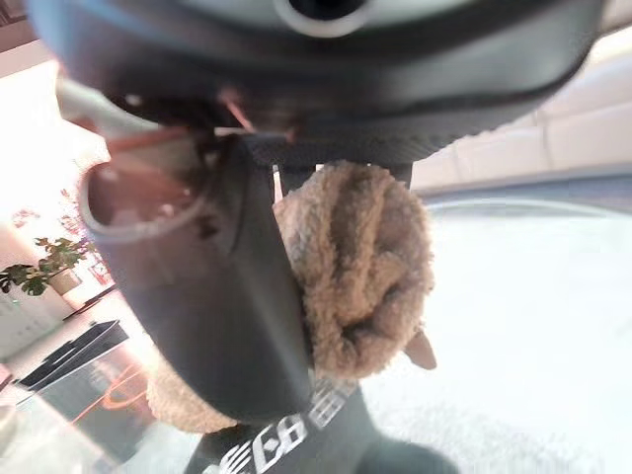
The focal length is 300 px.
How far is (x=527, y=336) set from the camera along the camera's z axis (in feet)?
0.502

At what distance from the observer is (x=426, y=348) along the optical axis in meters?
0.105

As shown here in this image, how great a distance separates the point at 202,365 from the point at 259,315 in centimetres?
1.6

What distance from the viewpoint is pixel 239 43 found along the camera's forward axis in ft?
0.163

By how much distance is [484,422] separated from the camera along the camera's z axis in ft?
0.414

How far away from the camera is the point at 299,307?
81 mm

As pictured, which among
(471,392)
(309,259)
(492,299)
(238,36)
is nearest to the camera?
(238,36)

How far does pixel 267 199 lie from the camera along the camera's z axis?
0.070 m

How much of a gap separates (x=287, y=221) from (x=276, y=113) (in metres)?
0.033

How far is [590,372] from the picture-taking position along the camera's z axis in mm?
128

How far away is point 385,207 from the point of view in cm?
9.1

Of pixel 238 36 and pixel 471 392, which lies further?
pixel 471 392

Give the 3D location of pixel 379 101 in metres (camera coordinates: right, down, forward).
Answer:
(0.012, -0.028, 0.058)

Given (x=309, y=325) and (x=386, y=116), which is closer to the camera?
(x=386, y=116)

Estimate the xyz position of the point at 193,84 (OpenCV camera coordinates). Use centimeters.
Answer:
(-2.2, -2.9, 5.5)

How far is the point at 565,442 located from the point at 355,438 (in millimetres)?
85

